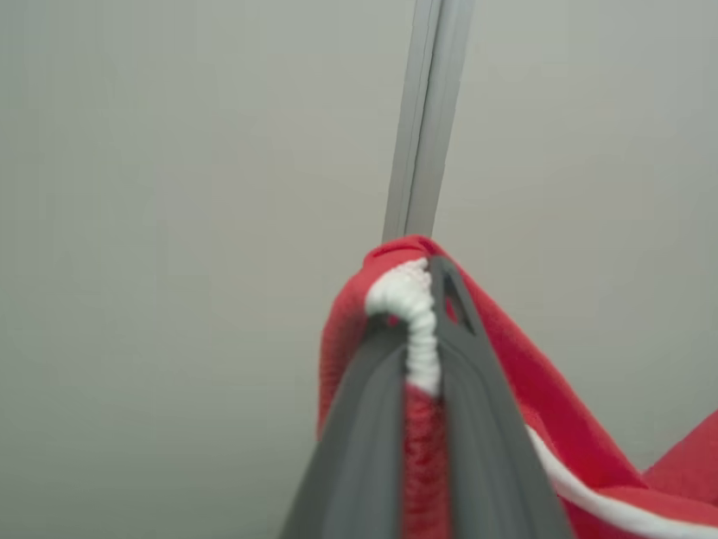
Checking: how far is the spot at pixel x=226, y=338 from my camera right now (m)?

0.502 metres

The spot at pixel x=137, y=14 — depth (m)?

0.373 metres

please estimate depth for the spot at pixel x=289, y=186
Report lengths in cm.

45.7 centimetres

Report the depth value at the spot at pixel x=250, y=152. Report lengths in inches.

17.2 inches

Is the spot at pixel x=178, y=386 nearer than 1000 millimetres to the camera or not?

yes

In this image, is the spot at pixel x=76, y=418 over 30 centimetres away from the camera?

yes

